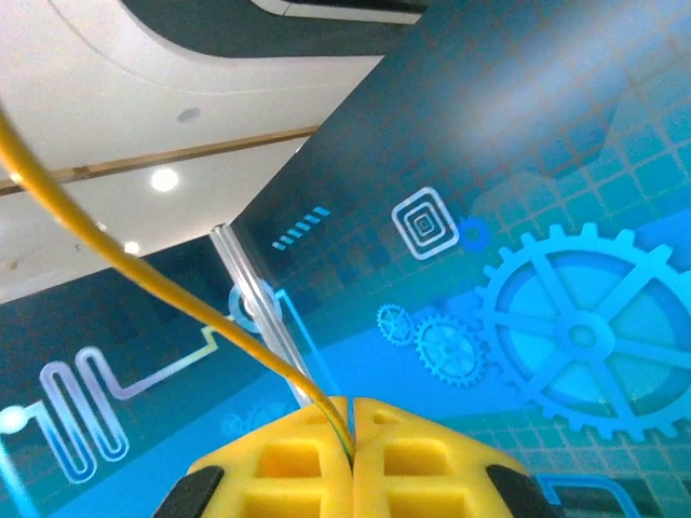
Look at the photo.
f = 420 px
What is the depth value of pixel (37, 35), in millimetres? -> 1450 mm or so.
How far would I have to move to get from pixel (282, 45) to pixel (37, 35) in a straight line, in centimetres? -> Somewhere around 113.2 cm.
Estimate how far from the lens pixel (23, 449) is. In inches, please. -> 25.6 in, roughly.
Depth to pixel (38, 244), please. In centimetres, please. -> It's roughly 238.9 cm from the lens.
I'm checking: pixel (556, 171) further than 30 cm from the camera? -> yes
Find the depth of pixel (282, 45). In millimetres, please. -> 2235 mm.
